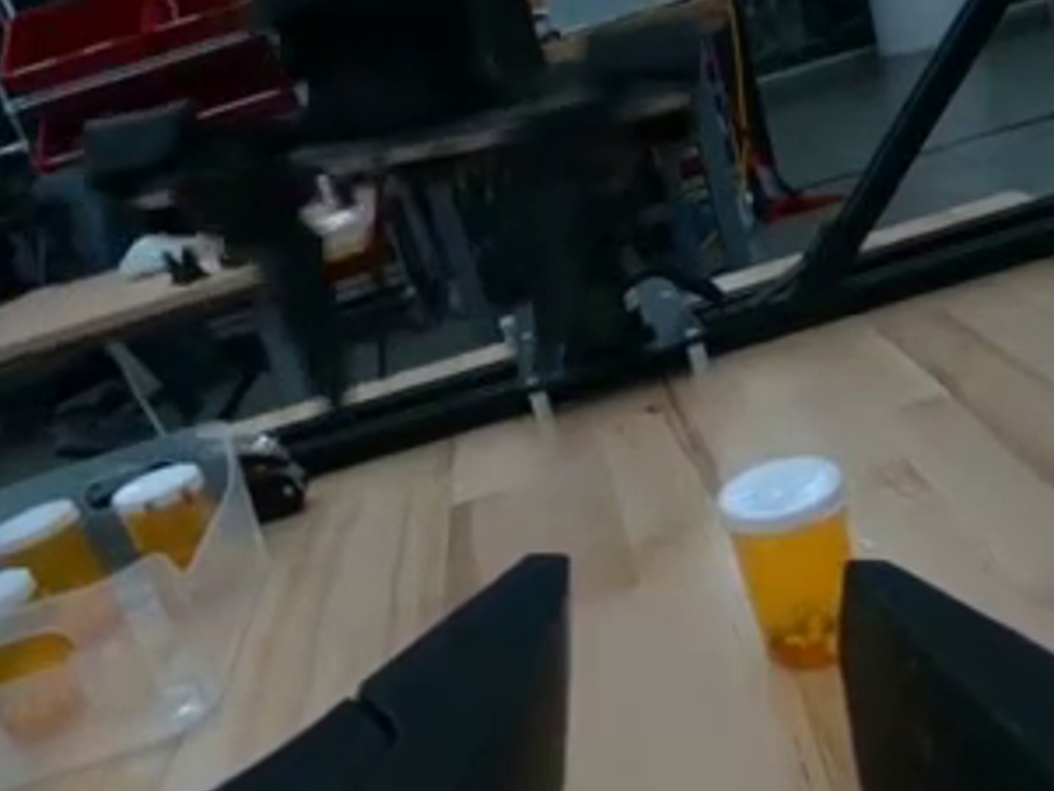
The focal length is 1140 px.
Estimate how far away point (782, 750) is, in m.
0.38
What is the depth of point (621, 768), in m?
0.40
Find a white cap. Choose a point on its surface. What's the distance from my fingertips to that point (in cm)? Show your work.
Where the fingertips would meet: at (730, 621), depth: about 11.0 cm
White cap: at (782, 495), depth: about 40.0 cm
Ahead = object depth - fingertip depth = 40.0 - 11.0 = 29.0 cm
Right of the fingertips: about 4.5 cm
Down from the fingertips: about 0.6 cm
Distance = sqrt(ahead^2 + right^2 + down^2) = sqrt(29.0^2 + 4.5^2 + 0.6^2) = 29.4 cm
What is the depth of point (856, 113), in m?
4.75
